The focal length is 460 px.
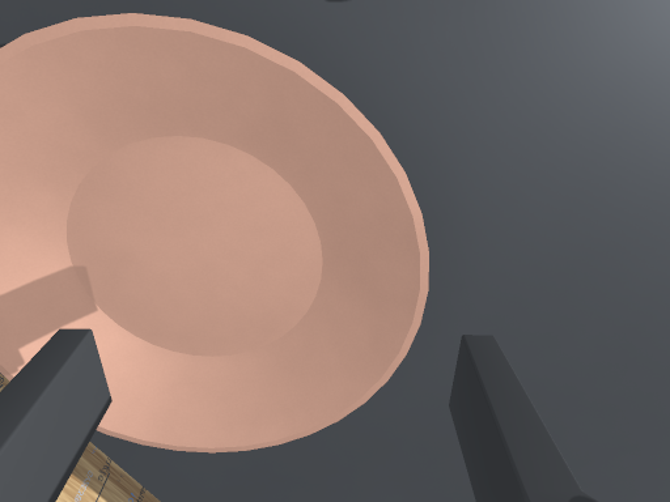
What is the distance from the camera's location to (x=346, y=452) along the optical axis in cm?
23.9

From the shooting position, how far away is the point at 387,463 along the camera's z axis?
0.243 m

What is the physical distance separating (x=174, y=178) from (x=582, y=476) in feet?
0.834

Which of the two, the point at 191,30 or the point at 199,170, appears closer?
the point at 191,30

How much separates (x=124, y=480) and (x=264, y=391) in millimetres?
477

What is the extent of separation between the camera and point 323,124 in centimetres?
13.9

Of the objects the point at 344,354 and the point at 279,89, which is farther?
the point at 344,354

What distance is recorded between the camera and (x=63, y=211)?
167mm

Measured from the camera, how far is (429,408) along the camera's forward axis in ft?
0.733

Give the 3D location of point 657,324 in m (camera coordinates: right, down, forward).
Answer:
(0.139, 0.032, 0.200)

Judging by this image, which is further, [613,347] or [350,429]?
[350,429]

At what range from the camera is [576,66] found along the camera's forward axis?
14.9 cm

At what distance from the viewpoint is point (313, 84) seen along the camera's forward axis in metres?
0.128

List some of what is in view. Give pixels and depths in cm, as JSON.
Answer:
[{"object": "plate", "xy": [202, 230], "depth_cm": 17.2}]

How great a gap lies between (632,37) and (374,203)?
0.095m

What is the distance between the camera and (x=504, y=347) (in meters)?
0.205

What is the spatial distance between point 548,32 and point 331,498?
0.244 meters

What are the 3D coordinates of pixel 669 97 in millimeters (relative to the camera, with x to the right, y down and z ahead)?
(111, -51, 154)
